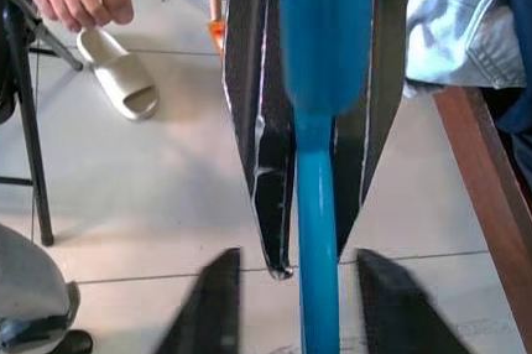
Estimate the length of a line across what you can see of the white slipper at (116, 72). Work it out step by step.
Real size ~ 9.7 cm
Edge pixels: (100, 83), (138, 59)
Size in the image = sqrt((138 - 100)**2 + (83 - 59)**2) = 45 px
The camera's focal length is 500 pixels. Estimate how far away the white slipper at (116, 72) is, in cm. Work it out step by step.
Distance = focal length * real size / size in the image = 500 * 9.7 / 45 = 107.8 cm
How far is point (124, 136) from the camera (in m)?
1.064
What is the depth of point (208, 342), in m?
0.082
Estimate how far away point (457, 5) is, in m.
0.339
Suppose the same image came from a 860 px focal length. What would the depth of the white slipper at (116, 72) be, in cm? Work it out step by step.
Distance = focal length * real size / size in the image = 860 * 9.7 / 45 = 185.4 cm
